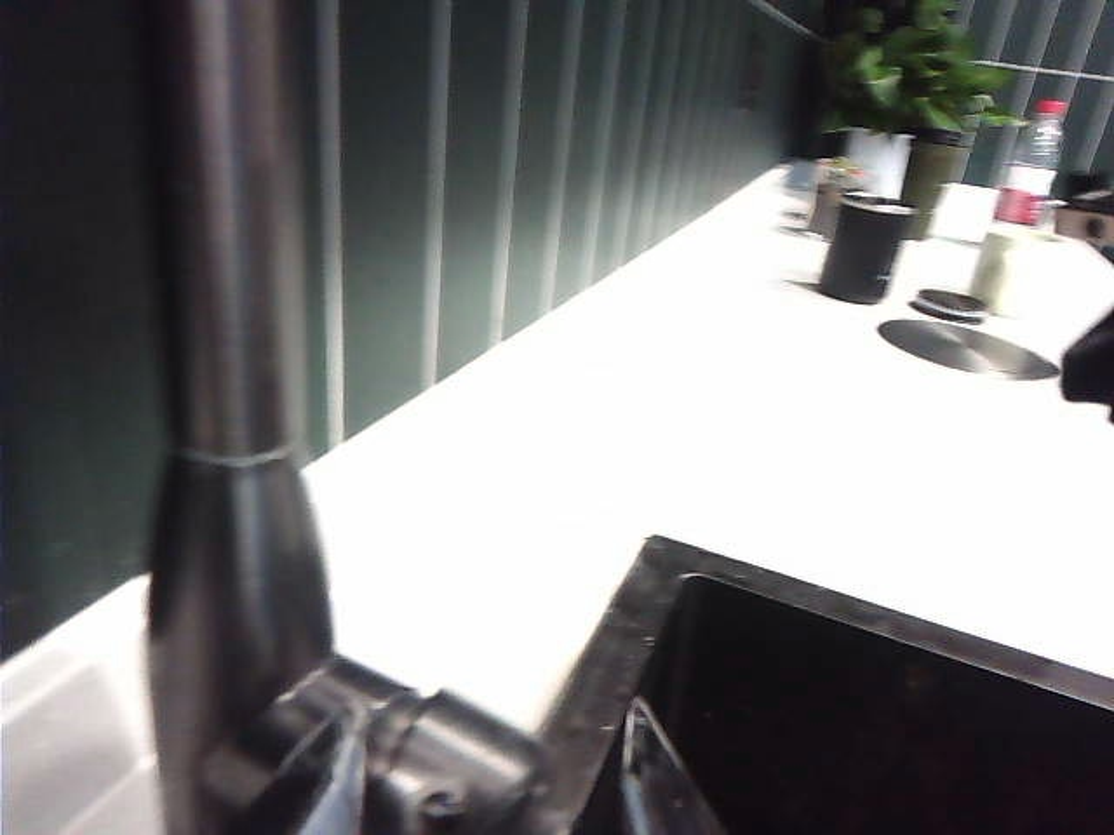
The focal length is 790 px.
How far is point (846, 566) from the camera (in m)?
0.41
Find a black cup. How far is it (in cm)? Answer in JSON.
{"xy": [867, 251], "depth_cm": 85.6}
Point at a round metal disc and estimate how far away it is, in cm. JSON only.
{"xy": [965, 345], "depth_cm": 79.6}
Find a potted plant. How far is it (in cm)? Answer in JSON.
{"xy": [914, 79], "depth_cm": 141.9}
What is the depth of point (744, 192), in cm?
119.8
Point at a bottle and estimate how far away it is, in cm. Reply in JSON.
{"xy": [1031, 166], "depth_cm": 113.4}
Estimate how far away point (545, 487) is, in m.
0.45
